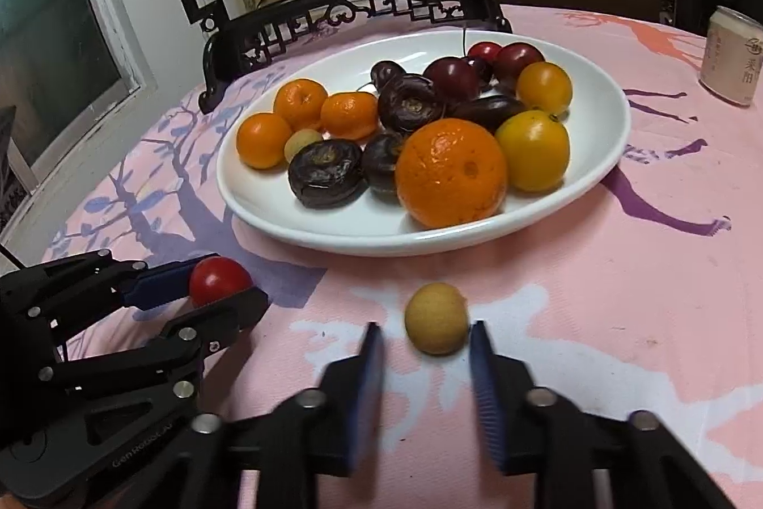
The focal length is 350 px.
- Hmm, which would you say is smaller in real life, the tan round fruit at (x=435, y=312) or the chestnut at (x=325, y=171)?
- the tan round fruit
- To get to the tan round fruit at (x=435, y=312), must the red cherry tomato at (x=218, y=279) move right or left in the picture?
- right
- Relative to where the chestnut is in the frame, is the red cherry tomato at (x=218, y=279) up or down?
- down
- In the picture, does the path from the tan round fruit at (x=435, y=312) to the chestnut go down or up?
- up
